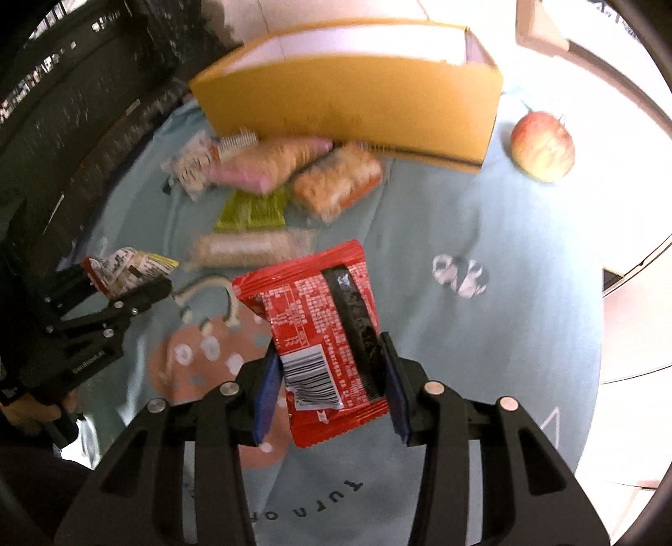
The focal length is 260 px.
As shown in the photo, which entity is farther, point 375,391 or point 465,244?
point 465,244

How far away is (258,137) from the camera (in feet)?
0.887

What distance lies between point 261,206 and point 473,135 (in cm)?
20.9

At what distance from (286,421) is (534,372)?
0.621 ft

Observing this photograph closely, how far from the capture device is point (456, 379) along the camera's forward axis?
154 mm

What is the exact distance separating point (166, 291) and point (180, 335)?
6.0 centimetres

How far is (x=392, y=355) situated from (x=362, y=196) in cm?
17.5

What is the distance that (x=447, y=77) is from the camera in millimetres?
142

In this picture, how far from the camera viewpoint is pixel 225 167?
210 millimetres

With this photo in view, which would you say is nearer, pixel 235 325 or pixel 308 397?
pixel 308 397

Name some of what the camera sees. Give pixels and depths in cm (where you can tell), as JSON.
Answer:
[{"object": "long beige pack", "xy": [248, 248], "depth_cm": 21.0}, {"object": "apple", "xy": [541, 147]}, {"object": "orange cracker pack", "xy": [336, 181], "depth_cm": 21.2}, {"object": "red snack packet", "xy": [318, 327], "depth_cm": 10.3}]

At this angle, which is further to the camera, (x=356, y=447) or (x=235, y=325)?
(x=235, y=325)

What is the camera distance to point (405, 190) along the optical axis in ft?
0.751

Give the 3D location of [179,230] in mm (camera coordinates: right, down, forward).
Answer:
(-182, -52, 265)

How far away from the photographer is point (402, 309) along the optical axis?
18.5 centimetres

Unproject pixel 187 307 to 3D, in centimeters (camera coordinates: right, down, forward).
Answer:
(-14.0, 3.2, 21.9)

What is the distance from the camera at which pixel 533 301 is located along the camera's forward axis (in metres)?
0.162

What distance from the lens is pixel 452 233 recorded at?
0.202 m
